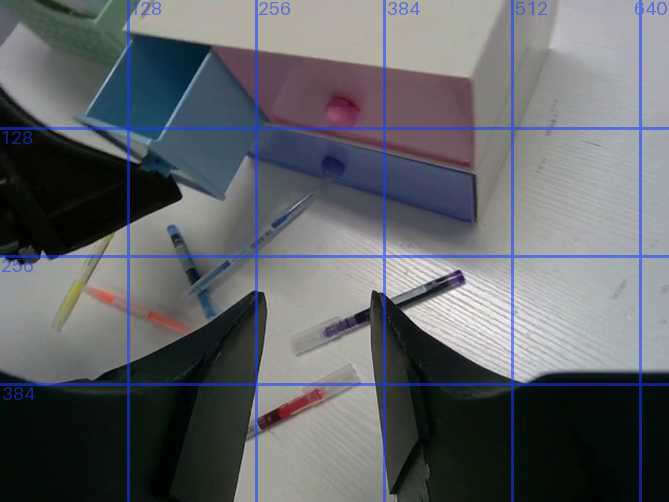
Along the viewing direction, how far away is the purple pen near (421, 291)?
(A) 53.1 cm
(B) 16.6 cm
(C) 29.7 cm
(C)
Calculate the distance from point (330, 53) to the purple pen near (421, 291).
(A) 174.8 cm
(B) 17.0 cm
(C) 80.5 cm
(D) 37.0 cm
(B)
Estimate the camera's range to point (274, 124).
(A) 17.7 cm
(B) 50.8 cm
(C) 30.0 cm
(C)
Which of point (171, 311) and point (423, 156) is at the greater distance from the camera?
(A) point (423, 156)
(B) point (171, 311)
(B)
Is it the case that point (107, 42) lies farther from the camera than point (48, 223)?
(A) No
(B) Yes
(B)
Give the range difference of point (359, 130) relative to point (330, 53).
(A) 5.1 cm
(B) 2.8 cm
(A)
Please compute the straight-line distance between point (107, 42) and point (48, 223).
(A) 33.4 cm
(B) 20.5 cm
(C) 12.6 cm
(A)
